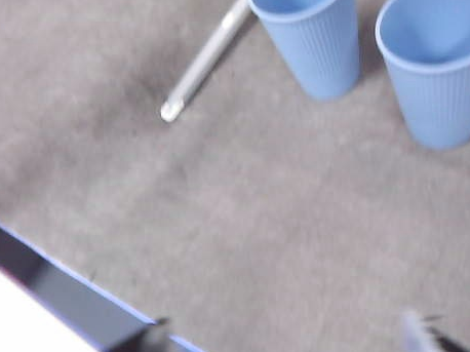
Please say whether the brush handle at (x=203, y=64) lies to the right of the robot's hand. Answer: No
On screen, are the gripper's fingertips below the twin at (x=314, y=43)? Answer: Yes
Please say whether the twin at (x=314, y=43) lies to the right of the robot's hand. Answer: Yes
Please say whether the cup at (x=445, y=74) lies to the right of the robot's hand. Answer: Yes
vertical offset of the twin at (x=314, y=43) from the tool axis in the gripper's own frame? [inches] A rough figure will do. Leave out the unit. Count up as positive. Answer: 3
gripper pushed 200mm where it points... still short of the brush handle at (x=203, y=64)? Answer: Yes
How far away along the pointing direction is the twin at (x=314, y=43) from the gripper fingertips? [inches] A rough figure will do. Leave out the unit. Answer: 11
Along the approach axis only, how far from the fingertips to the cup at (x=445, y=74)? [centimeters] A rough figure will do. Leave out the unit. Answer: 17
